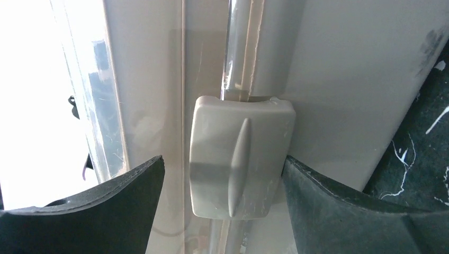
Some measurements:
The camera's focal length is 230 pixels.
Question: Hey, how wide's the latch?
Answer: Approximately 54 mm

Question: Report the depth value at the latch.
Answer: Approximately 127 mm

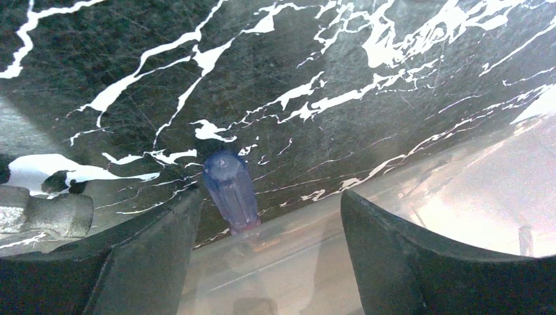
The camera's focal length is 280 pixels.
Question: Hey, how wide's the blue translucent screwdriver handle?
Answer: Approximately 21 mm

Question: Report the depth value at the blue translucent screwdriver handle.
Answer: Approximately 131 mm

